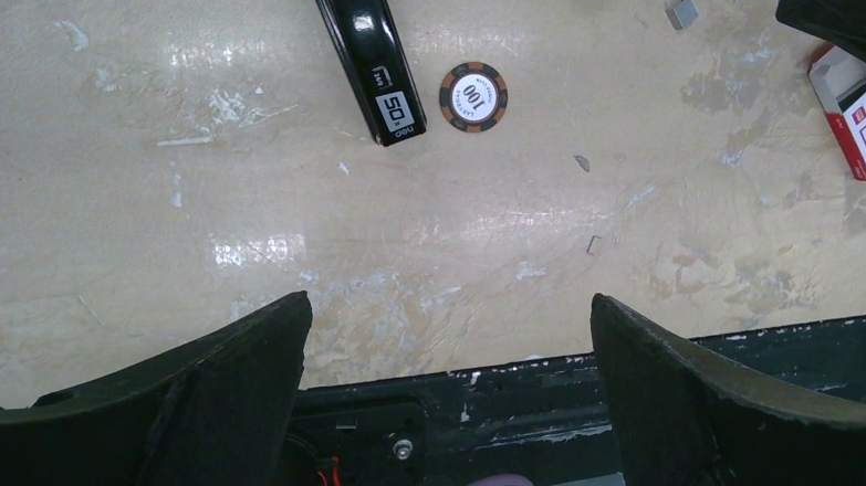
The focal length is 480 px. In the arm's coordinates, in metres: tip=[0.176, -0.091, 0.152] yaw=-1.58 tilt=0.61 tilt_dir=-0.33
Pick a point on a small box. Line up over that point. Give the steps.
Small box: pixel (851, 88)
Where the gripper would land: (407, 203)
Gap right in the image ≈ 0.310 m
Gap up in the image ≈ 0.072 m
Image right, in the arm's axes = (cos(yaw), sin(yaw)) = (cos(-1.58), sin(-1.58)) = (-0.009, -1.000)
Image up, in the arm's axes = (-sin(yaw), cos(yaw)) = (1.000, -0.009)
Move = gap right × image right + gap up × image up = 0.310 × (-0.009, -1.000) + 0.072 × (1.000, -0.009) = (0.069, -0.311) m
Goal = tip + move = (0.176, -0.091) + (0.069, -0.311) = (0.245, -0.402) m
Length of the move = √(0.069² + (-0.311)²) = 0.319 m
Lined up before the move (within 0.02 m)? 0.319 ≥ 0.02, so no
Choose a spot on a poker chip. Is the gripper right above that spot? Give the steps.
Poker chip: pixel (473, 91)
Where the gripper would land: (407, 203)
Gap right in the image ≈ 0.038 m
Gap up in the image ≈ 0.065 m
Image right, in the arm's axes = (cos(yaw), sin(yaw)) = (cos(-1.58), sin(-1.58)) = (-0.009, -1.000)
Image up, in the arm's axes = (-sin(yaw), cos(yaw)) = (1.000, -0.009)
Move = gap right × image right + gap up × image up = 0.038 × (-0.009, -1.000) + 0.065 × (1.000, -0.009) = (0.065, -0.039) m
Goal = tip + move = (0.176, -0.091) + (0.065, -0.039) = (0.241, -0.130) m
Length of the move = √(0.065² + (-0.039)²) = 0.076 m
Lined up (within 0.02 m)? 0.076 ≥ 0.02, so no
